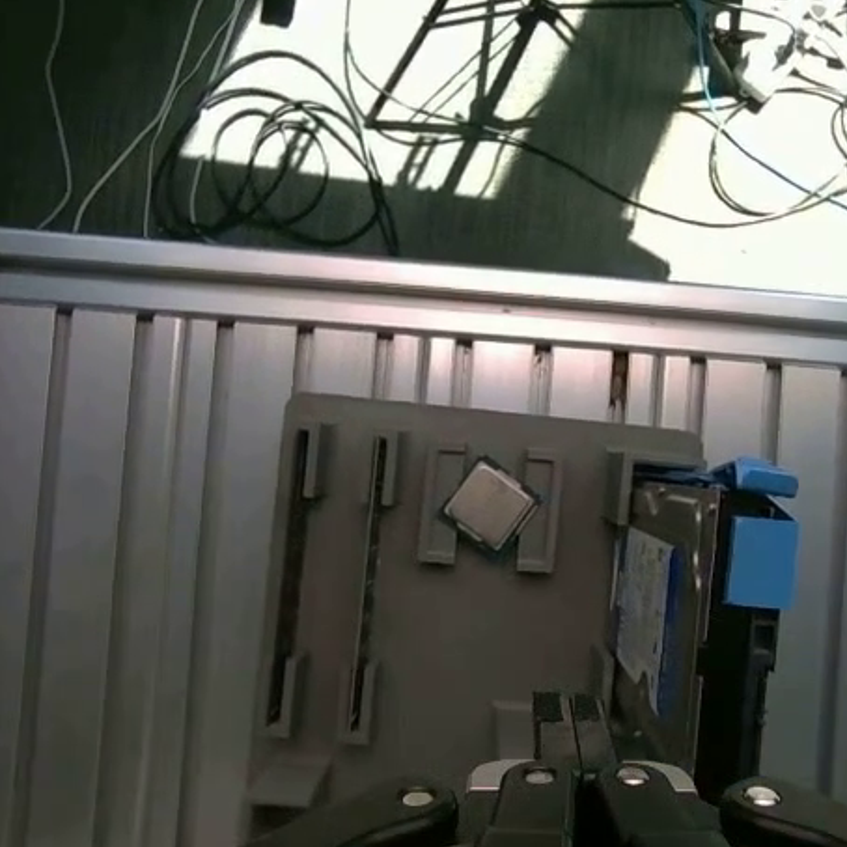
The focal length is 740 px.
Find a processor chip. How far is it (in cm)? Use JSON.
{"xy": [489, 506], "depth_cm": 35.2}
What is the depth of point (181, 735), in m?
0.362
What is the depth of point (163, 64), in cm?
121.6
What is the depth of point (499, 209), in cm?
122.8
